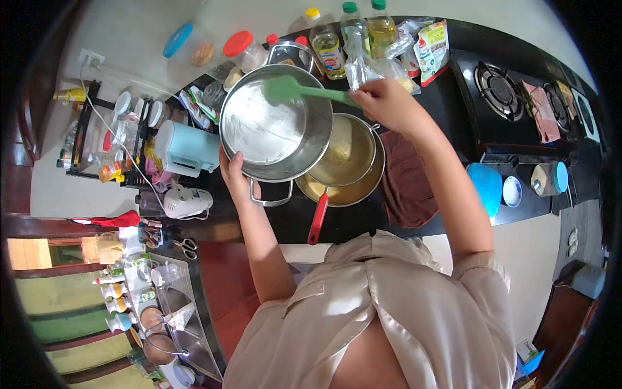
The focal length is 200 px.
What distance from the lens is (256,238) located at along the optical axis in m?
0.366

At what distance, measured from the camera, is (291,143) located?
0.439 m

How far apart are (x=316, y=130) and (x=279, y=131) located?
3.21 inches

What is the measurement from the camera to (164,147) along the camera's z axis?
493 millimetres

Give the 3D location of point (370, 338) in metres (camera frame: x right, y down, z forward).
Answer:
(0.068, 0.157, 0.178)

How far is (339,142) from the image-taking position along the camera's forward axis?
50.8 centimetres

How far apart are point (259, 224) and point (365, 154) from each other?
0.293 metres

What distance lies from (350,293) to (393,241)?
0.800 feet

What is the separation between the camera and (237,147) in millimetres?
382

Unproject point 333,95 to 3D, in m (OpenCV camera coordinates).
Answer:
(0.036, -0.160, 0.278)

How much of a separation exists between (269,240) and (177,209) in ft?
1.502

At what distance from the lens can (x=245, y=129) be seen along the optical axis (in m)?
0.377

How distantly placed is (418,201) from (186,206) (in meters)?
0.764

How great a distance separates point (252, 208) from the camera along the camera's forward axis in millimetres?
356

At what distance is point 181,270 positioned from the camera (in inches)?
32.50

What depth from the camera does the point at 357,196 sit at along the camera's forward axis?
51.4 centimetres

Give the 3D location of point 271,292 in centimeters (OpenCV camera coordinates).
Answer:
(-8.0, 19.1, 37.4)
